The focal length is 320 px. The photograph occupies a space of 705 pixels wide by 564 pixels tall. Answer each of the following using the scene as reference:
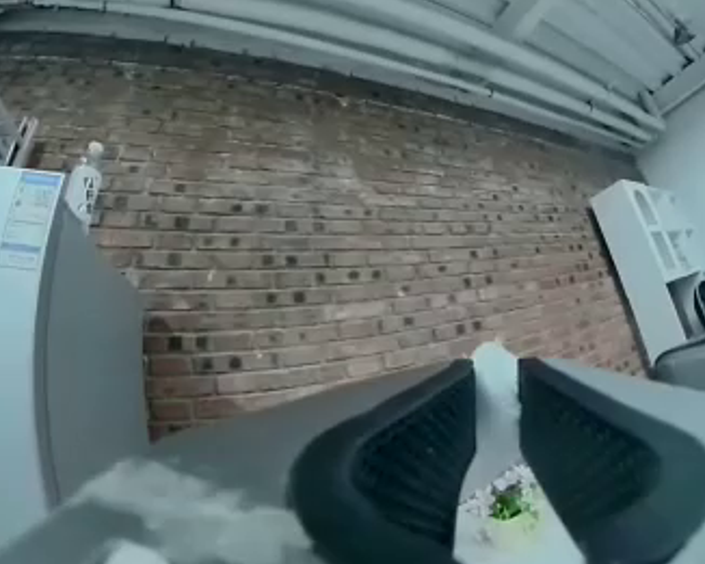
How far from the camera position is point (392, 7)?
976mm

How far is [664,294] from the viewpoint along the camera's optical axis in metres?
1.140

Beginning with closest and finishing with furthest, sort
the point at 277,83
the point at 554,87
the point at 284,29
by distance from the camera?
the point at 284,29
the point at 277,83
the point at 554,87

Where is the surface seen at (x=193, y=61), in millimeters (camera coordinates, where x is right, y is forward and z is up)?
(-718, 1180, 824)

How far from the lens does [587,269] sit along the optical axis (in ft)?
4.644

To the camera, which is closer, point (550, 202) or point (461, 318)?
point (461, 318)

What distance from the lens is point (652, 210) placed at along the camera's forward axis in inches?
50.36

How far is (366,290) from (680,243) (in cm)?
202.4

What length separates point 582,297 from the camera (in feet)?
4.449

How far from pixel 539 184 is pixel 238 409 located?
5.423 feet

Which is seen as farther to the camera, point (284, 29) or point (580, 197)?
point (580, 197)

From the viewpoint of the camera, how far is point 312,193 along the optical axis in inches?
46.26

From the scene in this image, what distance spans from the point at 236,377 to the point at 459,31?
1.488 meters

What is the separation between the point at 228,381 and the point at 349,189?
73.9cm

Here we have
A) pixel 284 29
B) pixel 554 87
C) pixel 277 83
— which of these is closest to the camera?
pixel 284 29

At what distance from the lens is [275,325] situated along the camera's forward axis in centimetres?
103.7

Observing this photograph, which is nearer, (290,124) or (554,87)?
(290,124)

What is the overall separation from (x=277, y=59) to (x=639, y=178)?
280.5 centimetres

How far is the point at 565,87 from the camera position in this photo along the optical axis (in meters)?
1.397

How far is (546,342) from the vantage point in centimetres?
123.7

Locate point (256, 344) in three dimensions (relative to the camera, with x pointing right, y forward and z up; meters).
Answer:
(-0.277, 1.013, -0.181)

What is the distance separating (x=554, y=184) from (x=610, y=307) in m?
0.778

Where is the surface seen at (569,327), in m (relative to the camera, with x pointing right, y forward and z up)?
(0.947, 1.284, -0.259)
